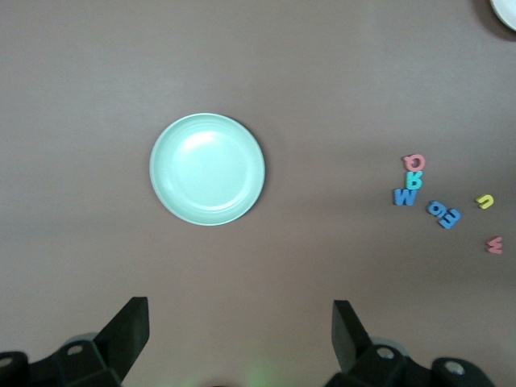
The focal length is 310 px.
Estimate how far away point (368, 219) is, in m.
0.596
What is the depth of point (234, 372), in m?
0.676
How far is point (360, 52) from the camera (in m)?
0.529
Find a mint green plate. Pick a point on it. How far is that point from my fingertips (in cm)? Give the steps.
Where the fingertips would meet: at (240, 315), depth ≈ 16.4 cm
Mint green plate: at (206, 159), depth ≈ 56.6 cm
Forward = object depth - fingertip depth = 56.6 - 16.4 = 40.2 cm
Right of the fingertips ≈ -8.7 cm
Down from the fingertips ≈ -13.0 cm
Distance = √(forward² + right² + down²) = √(40.2² + (-8.7)² + (-13.0)²) = 43.1 cm
